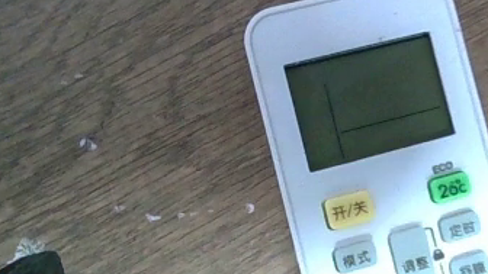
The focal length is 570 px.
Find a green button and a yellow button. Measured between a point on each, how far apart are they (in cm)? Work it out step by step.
Green button: at (448, 187), depth ≈ 14.0 cm
Yellow button: at (350, 209), depth ≈ 13.7 cm
Offset across the image ≈ 2.5 cm
Depth offset = 14.0 − 13.7 = 0.3 cm
Straight-line distance = √(offset across the image² + depth offset²) = √(2.5² + 0.3²) = 2.5 cm
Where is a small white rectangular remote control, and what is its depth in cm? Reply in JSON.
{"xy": [400, 218], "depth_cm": 13.9}
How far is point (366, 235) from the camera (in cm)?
13.8
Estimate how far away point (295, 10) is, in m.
0.14
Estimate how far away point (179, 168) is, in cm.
15.0
